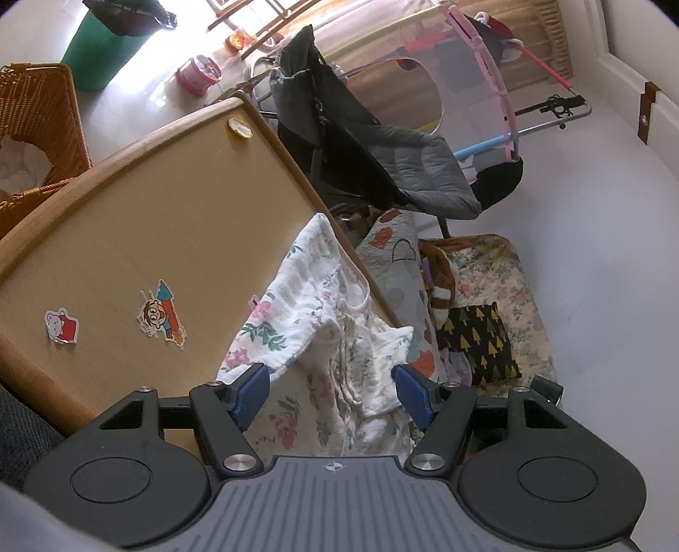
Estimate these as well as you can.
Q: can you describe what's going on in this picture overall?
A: a dark gripper with blue-tipped fingers is reaching toward a white floral cloth next to a tan wood-edged surface with a few stickers on it. behind it there's a grey and black folding seat, some patterned fabrics and a white wall. a wicker basket and a green bin sit off to the upper left.
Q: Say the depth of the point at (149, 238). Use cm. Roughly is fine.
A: 17
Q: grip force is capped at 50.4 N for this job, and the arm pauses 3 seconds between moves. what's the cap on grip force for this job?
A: grip force is capped at 50.4 N.
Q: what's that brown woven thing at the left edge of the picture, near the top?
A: it's a wicker basket with some white fabric inside.
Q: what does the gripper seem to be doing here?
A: handling a floral cloth
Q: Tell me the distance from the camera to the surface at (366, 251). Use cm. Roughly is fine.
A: 127
